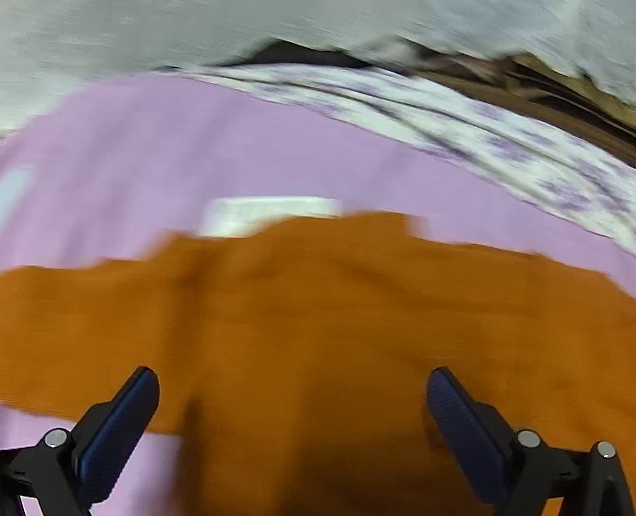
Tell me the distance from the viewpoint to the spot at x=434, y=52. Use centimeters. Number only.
45.7
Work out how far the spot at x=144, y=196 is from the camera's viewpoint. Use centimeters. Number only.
24.6
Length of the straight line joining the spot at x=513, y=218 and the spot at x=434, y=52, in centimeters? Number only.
38.5
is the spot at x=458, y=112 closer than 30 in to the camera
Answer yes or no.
Yes.
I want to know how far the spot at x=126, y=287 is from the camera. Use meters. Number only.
0.159
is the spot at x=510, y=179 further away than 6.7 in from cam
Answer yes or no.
Yes.
